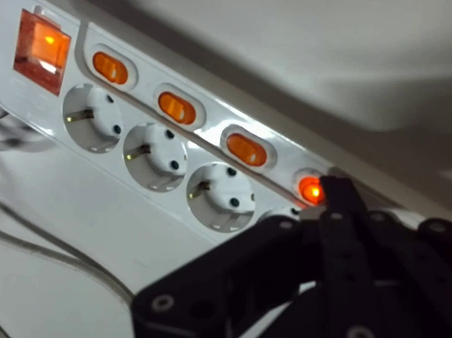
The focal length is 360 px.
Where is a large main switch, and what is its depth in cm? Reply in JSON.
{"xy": [43, 52], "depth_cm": 18.9}
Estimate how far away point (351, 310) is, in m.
0.07
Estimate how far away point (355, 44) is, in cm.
18.3
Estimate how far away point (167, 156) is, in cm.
20.3
